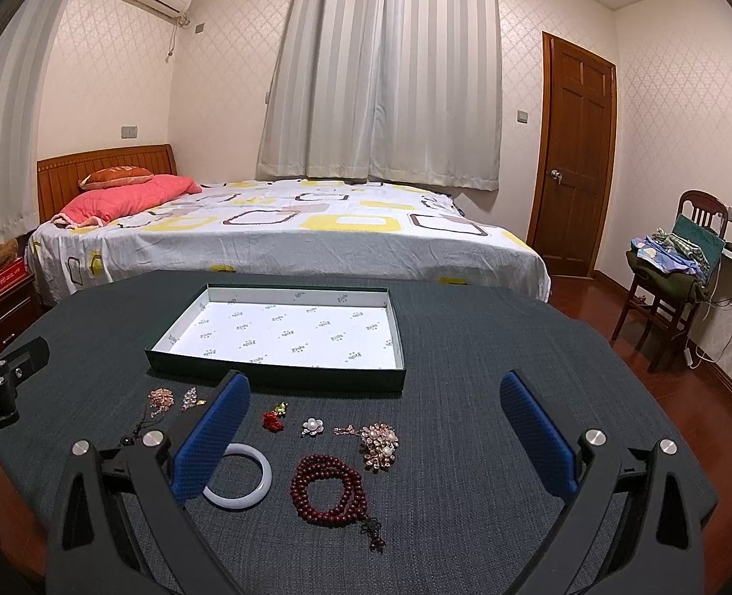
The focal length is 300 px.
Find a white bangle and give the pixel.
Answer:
(259, 488)

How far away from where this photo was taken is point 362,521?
18.7 cm

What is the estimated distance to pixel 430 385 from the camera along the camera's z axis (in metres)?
0.345

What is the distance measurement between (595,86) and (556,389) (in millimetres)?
2653

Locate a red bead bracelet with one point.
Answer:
(327,488)

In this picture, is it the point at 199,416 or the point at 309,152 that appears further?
the point at 309,152

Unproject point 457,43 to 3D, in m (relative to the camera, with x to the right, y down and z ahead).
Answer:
(0.604, -1.709, 1.430)

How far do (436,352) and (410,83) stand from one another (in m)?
1.882

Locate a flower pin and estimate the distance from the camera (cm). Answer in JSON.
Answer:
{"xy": [311, 425], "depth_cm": 27.4}

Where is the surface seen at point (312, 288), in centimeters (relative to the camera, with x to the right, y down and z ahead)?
(-8.9, -1.5, 49.9)

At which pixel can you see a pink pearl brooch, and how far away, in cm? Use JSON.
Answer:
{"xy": [379, 444], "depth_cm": 24.9}

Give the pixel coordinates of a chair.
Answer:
(672, 277)

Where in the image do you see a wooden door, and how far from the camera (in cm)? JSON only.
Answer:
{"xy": [576, 169], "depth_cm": 177.5}

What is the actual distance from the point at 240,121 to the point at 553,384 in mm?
2320

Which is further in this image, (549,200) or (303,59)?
(549,200)

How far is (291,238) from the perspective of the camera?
2.279 feet

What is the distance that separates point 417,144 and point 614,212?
1.776 m

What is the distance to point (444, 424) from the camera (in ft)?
0.945

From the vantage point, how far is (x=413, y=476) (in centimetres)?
23.1

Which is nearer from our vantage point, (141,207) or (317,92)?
(141,207)

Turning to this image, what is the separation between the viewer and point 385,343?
41.6 cm

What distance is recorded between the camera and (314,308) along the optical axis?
495mm

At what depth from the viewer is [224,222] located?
81.1 cm
